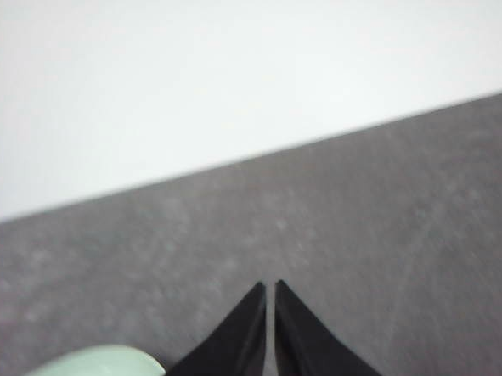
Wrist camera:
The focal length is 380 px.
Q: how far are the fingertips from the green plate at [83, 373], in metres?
About 0.298 metres.

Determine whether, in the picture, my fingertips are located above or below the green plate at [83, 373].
Above.

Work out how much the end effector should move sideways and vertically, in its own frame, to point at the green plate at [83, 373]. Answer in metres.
Left by 0.164 metres, down by 0.192 metres.

